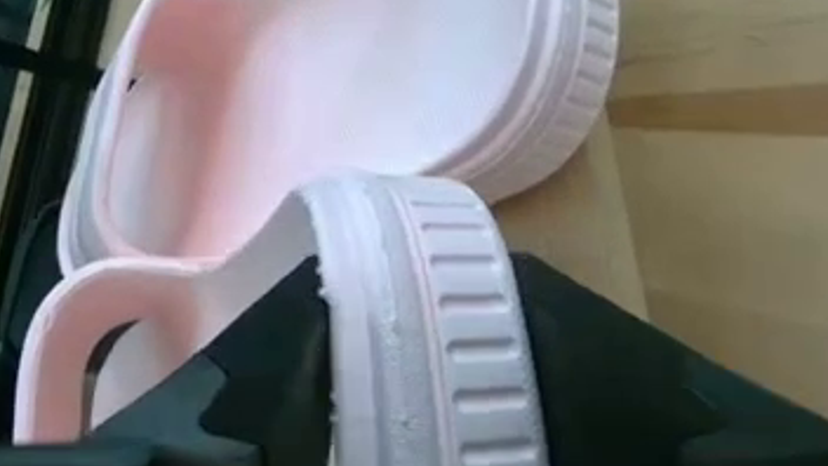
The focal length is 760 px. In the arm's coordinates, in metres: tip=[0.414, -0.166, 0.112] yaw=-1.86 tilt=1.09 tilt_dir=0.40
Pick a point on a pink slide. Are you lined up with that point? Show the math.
Pink slide: at (415, 60)
Spot straight below the gripper: (789, 353)
Gap right in the picture ≈ -0.040 m
Gap up in the picture ≈ 0.066 m
Picture right, in the arm's axes = (cos(yaw), sin(yaw)) = (cos(-1.86), sin(-1.86)) = (-0.285, -0.958)
Picture up, in the arm's axes = (-sin(yaw), cos(yaw)) = (0.958, -0.285)
Move = gap right · picture right + gap up · picture up = -0.040 · (-0.285, -0.958) + 0.066 · (0.958, -0.285) = (0.075, 0.020) m
Target = tip + move = (0.414, -0.166) + (0.075, 0.020) = (0.489, -0.146) m
Distance to move = √(0.075² + 0.020²) = 0.078 m
Lined up (within 0.02 m)? 0.078 ≥ 0.02, so no
